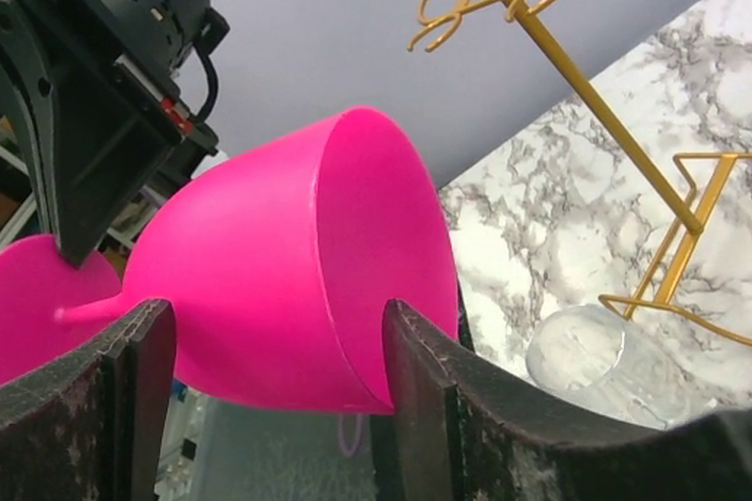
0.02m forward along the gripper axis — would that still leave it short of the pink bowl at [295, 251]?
No
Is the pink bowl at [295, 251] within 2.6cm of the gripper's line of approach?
Yes
